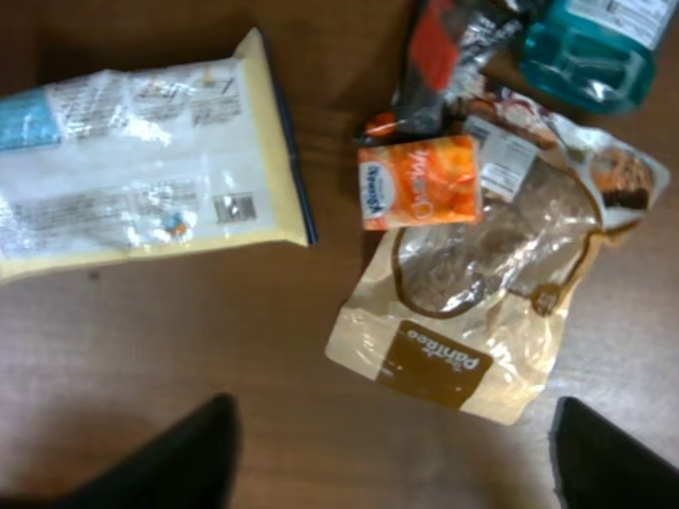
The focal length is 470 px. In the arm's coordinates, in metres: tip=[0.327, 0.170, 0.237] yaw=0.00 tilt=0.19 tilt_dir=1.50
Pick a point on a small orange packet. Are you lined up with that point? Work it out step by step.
Small orange packet: at (418, 176)
Going straight down, the gripper lands at: (391, 226)
Offset right in the picture: about 0.017 m
Offset up in the picture: about 0.031 m
Picture right, in the arm's axes = (cos(yaw), sin(yaw)) = (cos(0.00), sin(0.00)) = (1.000, 0.000)
Picture up, in the arm's axes = (-sin(yaw), cos(yaw)) = (0.000, 1.000)
Move = offset right * picture right + offset up * picture up = 0.017 * (1.000, 0.000) + 0.031 * (0.000, 1.000) = (0.017, 0.031) m
Target = tip + move = (0.327, 0.170) + (0.017, 0.031) = (0.344, 0.201) m
Distance to move = sqrt(0.017^2 + 0.031^2) = 0.035 m
Lined up (within 0.02 m)? 0.035 >= 0.02, so no
